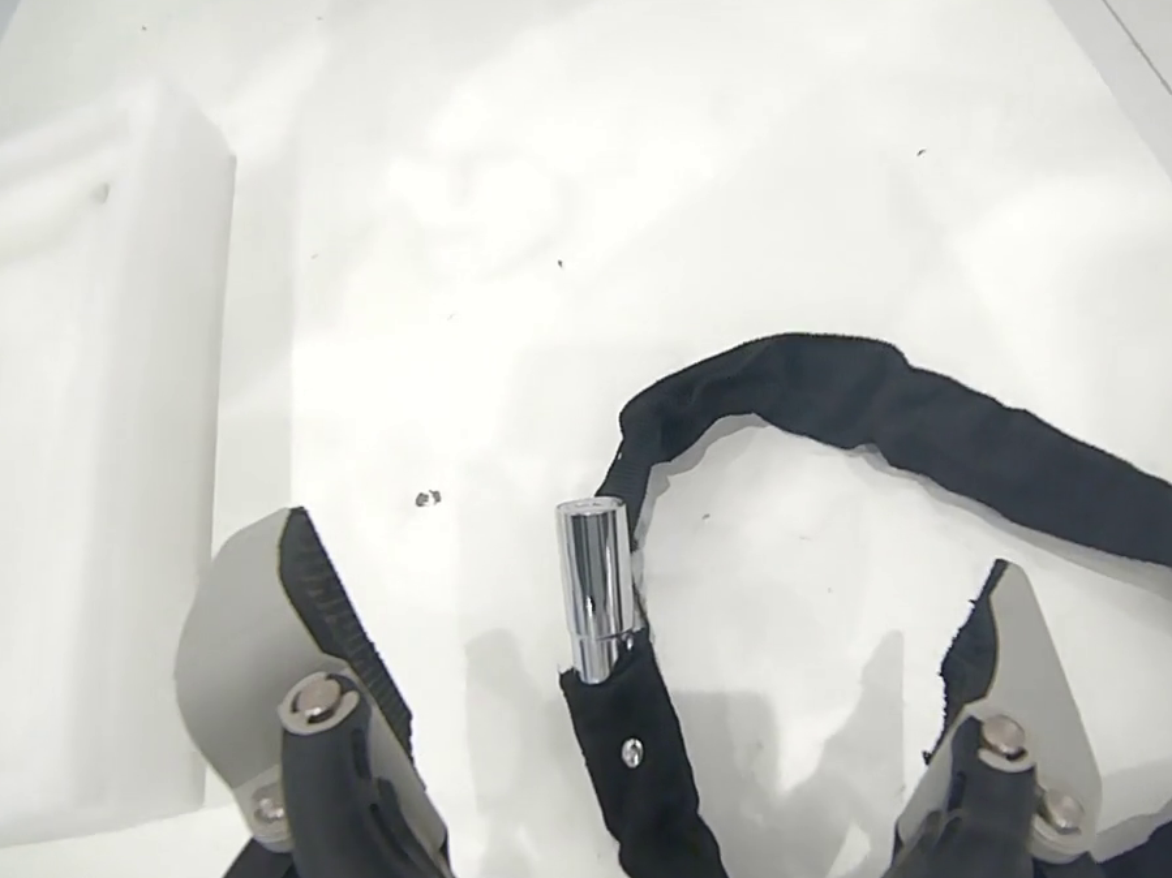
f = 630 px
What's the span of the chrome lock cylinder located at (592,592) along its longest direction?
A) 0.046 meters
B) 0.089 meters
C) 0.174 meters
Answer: A
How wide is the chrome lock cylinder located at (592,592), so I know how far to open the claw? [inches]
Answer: 0.8 inches.
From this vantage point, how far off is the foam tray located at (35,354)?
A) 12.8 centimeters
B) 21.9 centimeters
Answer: B
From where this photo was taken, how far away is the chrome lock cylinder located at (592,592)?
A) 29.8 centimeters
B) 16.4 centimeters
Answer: B
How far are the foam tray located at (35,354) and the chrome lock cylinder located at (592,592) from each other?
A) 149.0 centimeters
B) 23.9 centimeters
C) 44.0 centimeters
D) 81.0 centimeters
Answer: B
